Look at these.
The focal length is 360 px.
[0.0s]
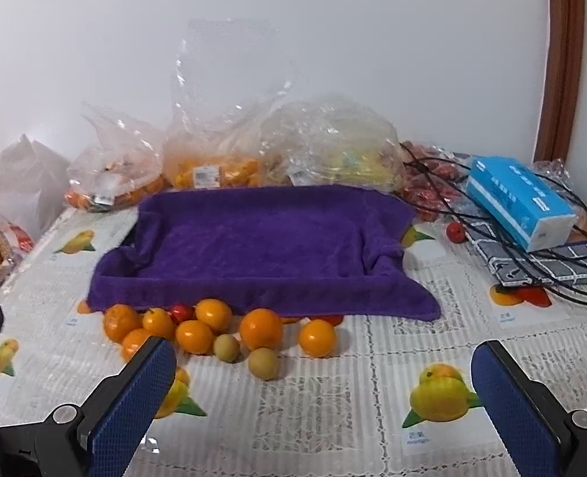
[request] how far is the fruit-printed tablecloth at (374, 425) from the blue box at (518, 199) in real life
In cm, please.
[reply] 32.5 cm
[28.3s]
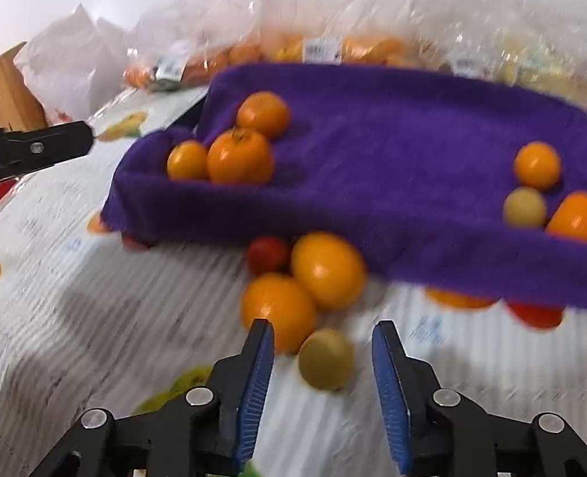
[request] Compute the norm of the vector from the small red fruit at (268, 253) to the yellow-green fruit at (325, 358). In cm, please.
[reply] 6.3 cm
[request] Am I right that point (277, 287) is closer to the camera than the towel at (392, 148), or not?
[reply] Yes
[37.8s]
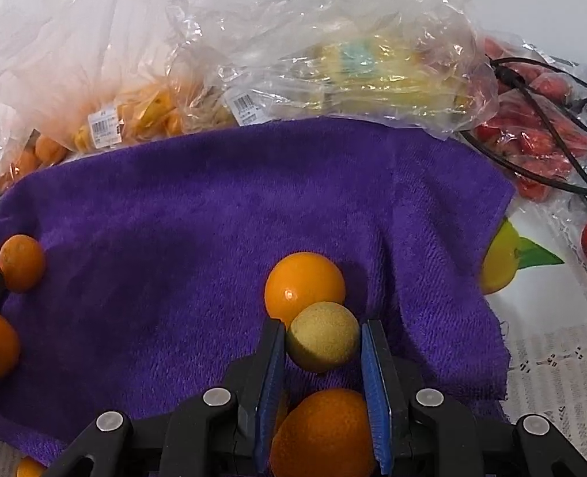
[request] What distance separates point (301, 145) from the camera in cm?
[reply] 21.3 cm
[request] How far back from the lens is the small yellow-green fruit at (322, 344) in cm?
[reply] 11.0 cm
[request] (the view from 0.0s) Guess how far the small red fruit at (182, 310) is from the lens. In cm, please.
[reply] 34.8 cm
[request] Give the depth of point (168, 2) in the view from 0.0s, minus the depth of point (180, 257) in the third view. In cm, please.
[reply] 31.9 cm
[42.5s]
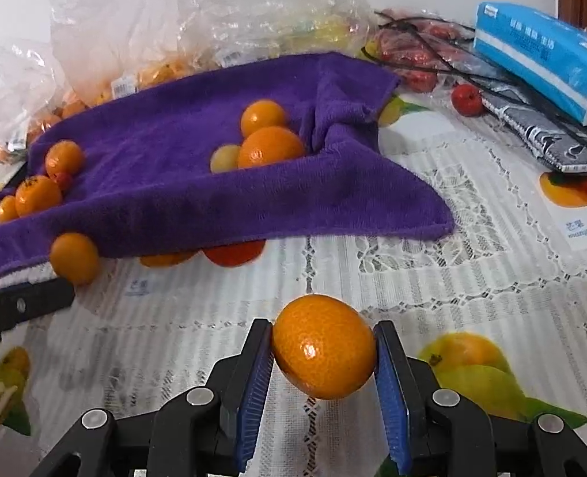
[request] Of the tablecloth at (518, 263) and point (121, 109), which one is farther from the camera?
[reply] Point (121, 109)
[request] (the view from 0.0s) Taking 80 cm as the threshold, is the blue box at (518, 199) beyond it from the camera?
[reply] No
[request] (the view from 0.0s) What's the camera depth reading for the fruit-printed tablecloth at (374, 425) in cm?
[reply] 24.8 cm
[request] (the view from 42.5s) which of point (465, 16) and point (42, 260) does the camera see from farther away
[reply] Point (465, 16)
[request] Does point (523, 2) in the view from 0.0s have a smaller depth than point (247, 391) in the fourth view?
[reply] No
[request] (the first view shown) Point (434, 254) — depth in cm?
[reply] 41.4 cm
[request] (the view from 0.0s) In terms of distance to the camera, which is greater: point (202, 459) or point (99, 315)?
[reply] Point (99, 315)
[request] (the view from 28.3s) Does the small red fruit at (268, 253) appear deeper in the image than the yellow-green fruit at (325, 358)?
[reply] Yes
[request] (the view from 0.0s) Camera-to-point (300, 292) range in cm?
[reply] 34.8 cm
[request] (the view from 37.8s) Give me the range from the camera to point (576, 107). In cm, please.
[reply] 19.2 cm
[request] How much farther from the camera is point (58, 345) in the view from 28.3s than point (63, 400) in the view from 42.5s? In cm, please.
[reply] 3.2 cm
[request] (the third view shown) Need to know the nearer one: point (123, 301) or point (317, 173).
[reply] Point (123, 301)
